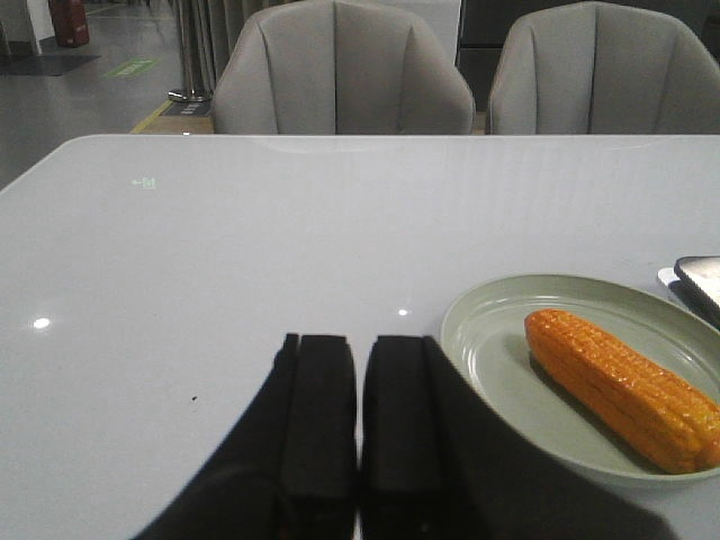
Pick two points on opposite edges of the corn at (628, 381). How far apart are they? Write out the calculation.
Real span: about 4.7 cm
Edges: (602, 420), (646, 357)
Span in pixels = sqrt((646 - 602)^2 + (420 - 357)^2) = 77 px
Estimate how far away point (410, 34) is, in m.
1.072
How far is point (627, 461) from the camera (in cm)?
30.9
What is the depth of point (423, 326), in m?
0.427
